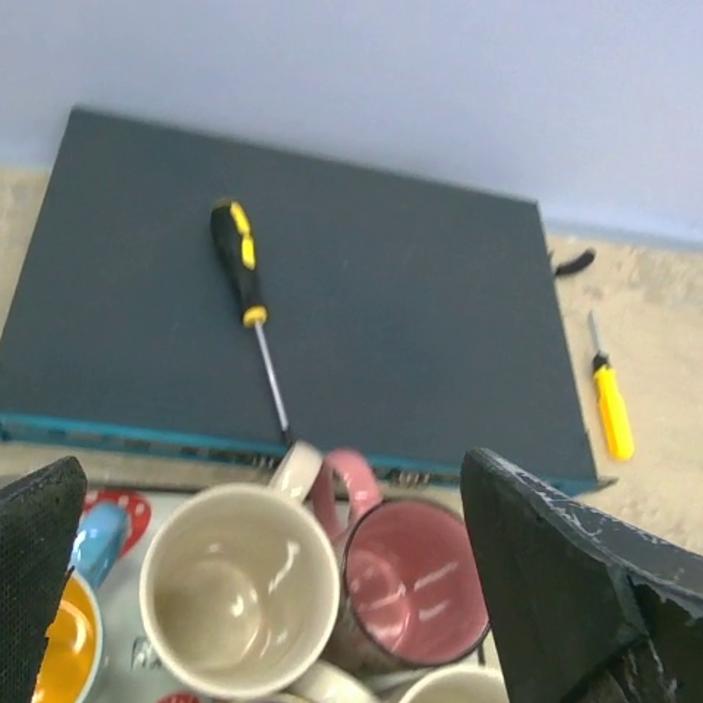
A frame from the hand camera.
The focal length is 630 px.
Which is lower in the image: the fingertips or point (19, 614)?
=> point (19, 614)
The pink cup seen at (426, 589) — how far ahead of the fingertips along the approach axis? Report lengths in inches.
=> around 3.0 in
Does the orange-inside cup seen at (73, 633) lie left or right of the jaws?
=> left
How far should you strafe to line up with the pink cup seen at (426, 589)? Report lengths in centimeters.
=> right: 8.1 cm
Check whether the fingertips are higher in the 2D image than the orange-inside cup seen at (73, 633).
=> yes
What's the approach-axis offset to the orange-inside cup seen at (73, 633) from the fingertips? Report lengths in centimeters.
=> around 1.8 cm
